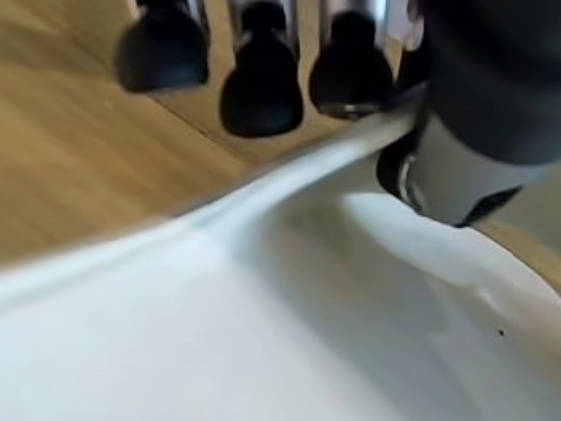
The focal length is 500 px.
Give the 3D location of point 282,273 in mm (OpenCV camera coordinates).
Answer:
(1, 20, 160)

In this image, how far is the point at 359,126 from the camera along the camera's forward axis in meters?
0.11

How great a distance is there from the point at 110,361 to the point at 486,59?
0.12m

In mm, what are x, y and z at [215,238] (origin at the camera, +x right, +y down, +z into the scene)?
(-20, 9, 157)

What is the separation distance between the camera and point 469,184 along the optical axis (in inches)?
3.89

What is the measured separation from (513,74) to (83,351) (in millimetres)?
127

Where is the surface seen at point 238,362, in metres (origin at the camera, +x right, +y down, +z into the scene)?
(-0.013, 0.045, 0.146)

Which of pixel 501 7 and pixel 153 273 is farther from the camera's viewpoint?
pixel 153 273

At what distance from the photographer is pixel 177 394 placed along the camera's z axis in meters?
0.14

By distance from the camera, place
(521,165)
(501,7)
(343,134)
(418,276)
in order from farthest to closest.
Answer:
(418,276), (343,134), (521,165), (501,7)

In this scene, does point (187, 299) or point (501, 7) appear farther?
point (187, 299)

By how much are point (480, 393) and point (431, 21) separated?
12.8 cm

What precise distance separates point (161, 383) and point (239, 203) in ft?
0.20

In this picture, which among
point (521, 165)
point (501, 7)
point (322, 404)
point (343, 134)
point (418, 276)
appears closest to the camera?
point (501, 7)

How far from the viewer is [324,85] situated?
5.20 inches

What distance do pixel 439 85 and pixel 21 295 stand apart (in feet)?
0.40

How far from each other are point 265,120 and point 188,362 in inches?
2.85

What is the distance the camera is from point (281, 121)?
0.459 ft

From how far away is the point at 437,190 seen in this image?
0.11m

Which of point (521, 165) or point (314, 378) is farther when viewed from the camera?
point (314, 378)

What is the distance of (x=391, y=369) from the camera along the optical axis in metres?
0.15

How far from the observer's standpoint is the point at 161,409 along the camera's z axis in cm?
13.8

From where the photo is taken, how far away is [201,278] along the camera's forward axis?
0.502 ft
